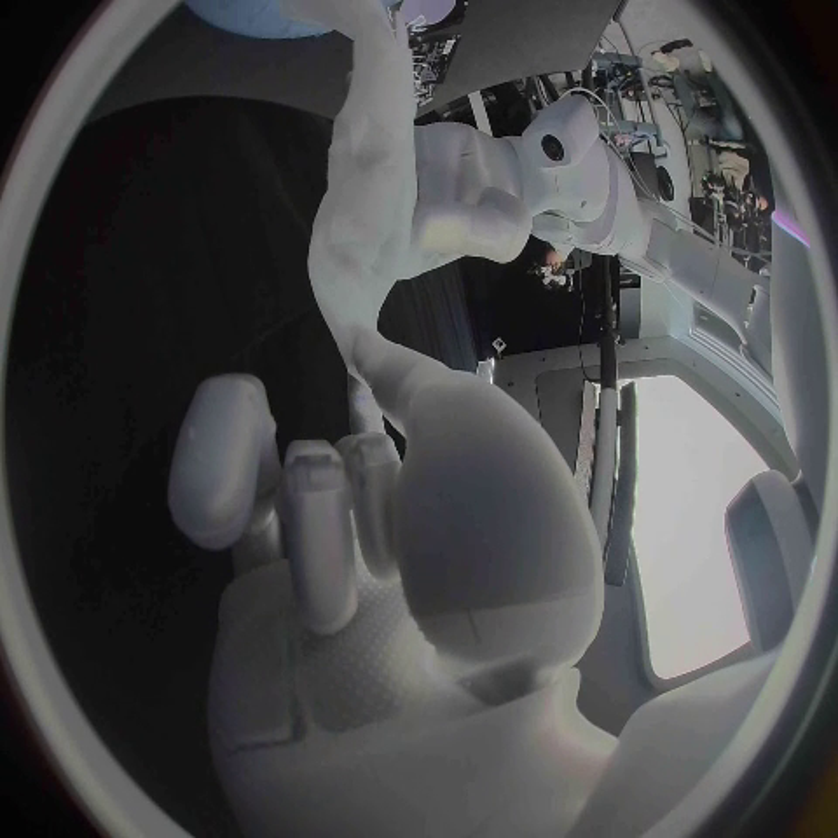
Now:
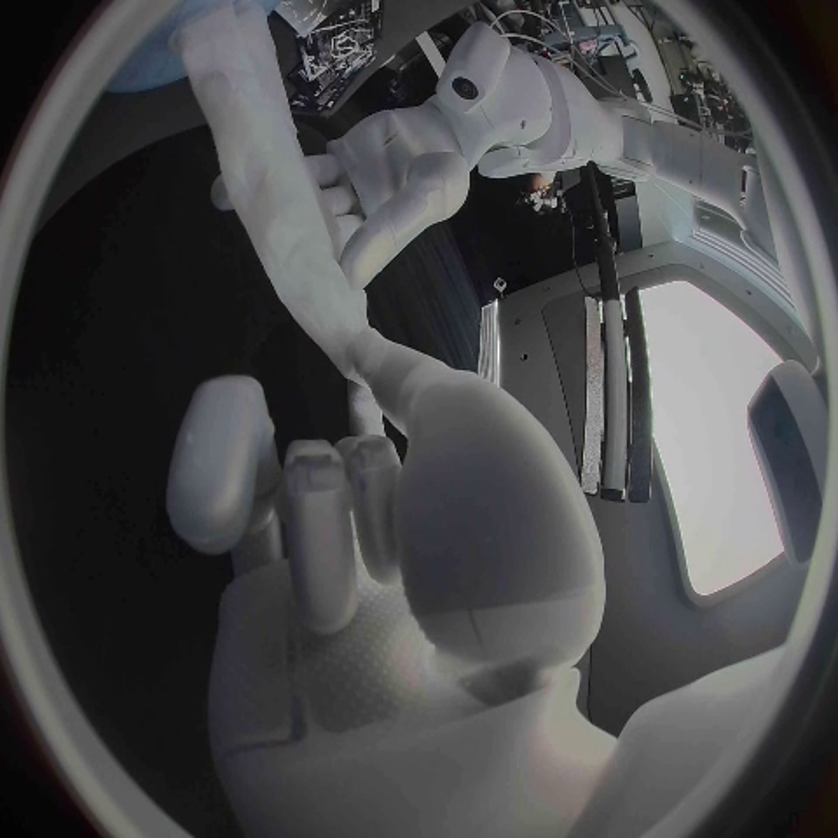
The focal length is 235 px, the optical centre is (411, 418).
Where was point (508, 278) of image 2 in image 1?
[508, 340]
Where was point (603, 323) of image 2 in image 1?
[598, 409]
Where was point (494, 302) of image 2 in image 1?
[491, 360]
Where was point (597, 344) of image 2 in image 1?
[590, 428]
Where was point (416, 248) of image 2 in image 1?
[427, 289]
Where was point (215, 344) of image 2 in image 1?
[219, 323]
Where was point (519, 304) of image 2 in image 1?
[514, 368]
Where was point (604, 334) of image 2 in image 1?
[598, 420]
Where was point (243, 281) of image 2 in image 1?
[259, 269]
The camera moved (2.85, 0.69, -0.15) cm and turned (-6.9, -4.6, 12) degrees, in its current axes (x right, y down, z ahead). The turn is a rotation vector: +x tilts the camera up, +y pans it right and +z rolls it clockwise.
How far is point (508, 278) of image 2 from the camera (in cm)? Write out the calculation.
Same point in image 1: (508, 340)
Lens distortion: too large to triangulate
Depth ≈ 263.5 cm
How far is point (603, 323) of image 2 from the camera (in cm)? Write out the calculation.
Same point in image 1: (598, 409)
Lens distortion: too large to triangulate
Depth ≈ 41.2 cm
